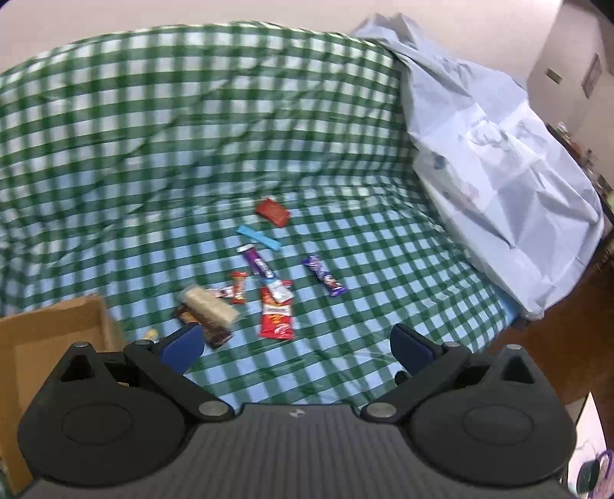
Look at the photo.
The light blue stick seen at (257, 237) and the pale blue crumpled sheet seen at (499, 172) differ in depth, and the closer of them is the light blue stick.
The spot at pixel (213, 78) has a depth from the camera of 50 cm.
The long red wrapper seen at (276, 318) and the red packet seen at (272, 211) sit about 28 cm from each other.
